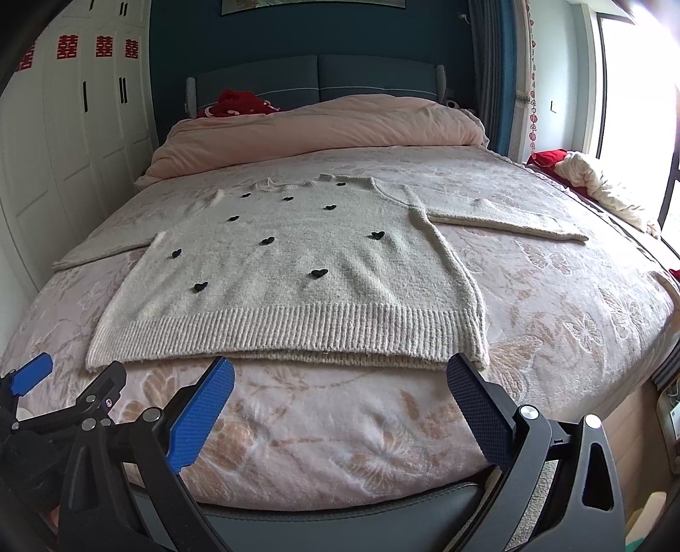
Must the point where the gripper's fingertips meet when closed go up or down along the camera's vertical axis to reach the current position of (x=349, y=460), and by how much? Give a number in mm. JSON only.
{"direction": "down", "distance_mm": 91}

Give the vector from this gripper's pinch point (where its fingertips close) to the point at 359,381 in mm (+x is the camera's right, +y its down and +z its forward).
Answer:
(15, 43, 82)

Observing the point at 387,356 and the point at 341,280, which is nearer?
the point at 387,356

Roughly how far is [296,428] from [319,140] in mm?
1050

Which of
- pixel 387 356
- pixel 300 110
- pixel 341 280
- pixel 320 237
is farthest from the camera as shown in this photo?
pixel 300 110

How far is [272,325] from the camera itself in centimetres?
25.0

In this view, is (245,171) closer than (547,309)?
No

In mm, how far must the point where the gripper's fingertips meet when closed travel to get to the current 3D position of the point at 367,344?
103

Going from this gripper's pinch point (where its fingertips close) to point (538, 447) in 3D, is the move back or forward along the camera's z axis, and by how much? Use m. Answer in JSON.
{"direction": "back", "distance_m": 0.082}

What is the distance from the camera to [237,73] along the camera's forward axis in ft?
4.303

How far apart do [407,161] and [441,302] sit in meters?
0.726

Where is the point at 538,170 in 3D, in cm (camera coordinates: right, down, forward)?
(135.8, -78.5, 130.0)

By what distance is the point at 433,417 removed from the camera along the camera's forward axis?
0.601 ft

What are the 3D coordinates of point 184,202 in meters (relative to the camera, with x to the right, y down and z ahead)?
(-0.423, -0.227, 0.607)

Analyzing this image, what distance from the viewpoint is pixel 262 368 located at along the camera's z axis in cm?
22.1

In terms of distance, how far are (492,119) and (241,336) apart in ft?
7.082

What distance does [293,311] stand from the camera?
264 mm

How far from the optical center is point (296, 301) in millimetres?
276

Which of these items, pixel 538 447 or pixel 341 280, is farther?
pixel 341 280

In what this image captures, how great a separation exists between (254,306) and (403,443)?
198 mm

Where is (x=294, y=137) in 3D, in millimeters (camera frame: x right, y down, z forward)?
(-179, -592, 928)

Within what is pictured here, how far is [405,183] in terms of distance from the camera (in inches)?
24.31

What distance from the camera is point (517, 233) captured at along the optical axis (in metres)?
0.415

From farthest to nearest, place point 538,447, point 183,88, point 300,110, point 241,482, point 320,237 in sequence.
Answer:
point 183,88, point 300,110, point 320,237, point 241,482, point 538,447

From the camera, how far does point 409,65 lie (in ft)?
4.685

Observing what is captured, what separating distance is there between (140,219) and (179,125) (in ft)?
3.260

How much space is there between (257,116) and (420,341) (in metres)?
1.271
